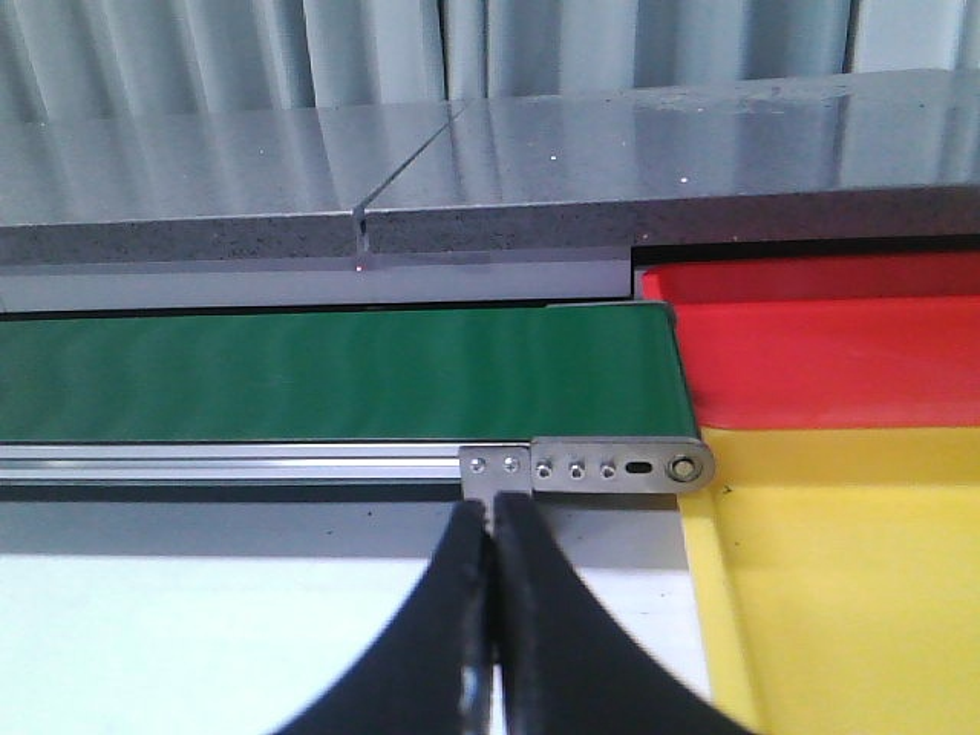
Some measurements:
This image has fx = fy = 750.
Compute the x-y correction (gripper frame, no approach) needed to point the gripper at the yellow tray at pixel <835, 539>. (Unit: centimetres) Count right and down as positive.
16.3, 14.2

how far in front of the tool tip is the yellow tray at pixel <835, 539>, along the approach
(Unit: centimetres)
21.2

